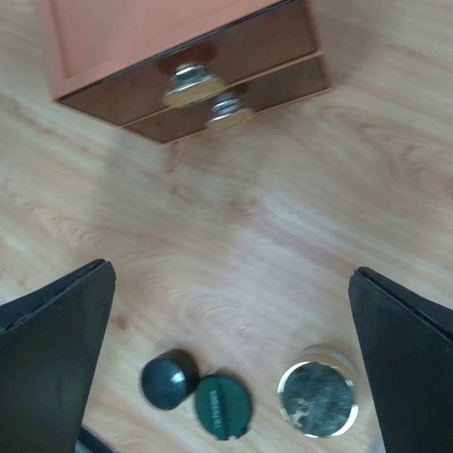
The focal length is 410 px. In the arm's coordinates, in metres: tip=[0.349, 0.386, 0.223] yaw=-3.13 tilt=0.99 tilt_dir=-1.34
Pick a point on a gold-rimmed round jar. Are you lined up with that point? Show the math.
Gold-rimmed round jar: at (316, 384)
Spot straight below the gripper: (309, 261)
Offset right in the image ≈ 0.009 m
Offset up in the image ≈ -0.088 m
Image right, in the arm's axes = (cos(yaw), sin(yaw)) = (cos(-3.13), sin(-3.13)) = (-1.000, -0.012)
Image up, in the arm's axes = (-sin(yaw), cos(yaw)) = (0.012, -1.000)
Move = offset right × image right + offset up × image up = 0.009 × (-1.000, -0.012) + (-0.088) × (0.012, -1.000) = (-0.010, 0.088) m
New position = tip + move = (0.349, 0.386) + (-0.010, 0.088) = (0.339, 0.474) m
Length of the move = √((-0.010)² + 0.088²) = 0.089 m
Lined up (within 0.02 m)? 0.089 ≥ 0.02, so no
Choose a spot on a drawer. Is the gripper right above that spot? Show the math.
Drawer: at (271, 36)
Spot straight below the gripper: (309, 261)
Offset right in the image ≈ -0.002 m
Offset up in the image ≈ 0.134 m
Image right, in the arm's axes = (cos(yaw), sin(yaw)) = (cos(-3.13), sin(-3.13)) = (-1.000, -0.012)
Image up, in the arm's axes = (-sin(yaw), cos(yaw)) = (0.012, -1.000)
Move = offset right × image right + offset up × image up = -0.002 × (-1.000, -0.012) + 0.134 × (0.012, -1.000) = (0.004, -0.134) m
New position = tip + move = (0.349, 0.386) + (0.004, -0.134) = (0.353, 0.252) m
Length of the move = √(0.004² + (-0.134)²) = 0.134 m
Lined up (within 0.02 m)? 0.134 ≥ 0.02, so no
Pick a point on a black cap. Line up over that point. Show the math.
Black cap: at (170, 376)
Spot straight below the gripper: (309, 261)
Offset right in the image ≈ -0.116 m
Offset up in the image ≈ -0.098 m
Image right, in the arm's axes = (cos(yaw), sin(yaw)) = (cos(-3.13), sin(-3.13)) = (-1.000, -0.012)
Image up, in the arm's axes = (-sin(yaw), cos(yaw)) = (0.012, -1.000)
Move = offset right × image right + offset up × image up = -0.116 × (-1.000, -0.012) + (-0.098) × (0.012, -1.000) = (0.115, 0.099) m
New position = tip + move = (0.349, 0.386) + (0.115, 0.099) = (0.464, 0.485) m
Length of the move = √(0.115² + 0.099²) = 0.152 m
Lined up before the move (within 0.02 m)? 0.152 ≥ 0.02, so no
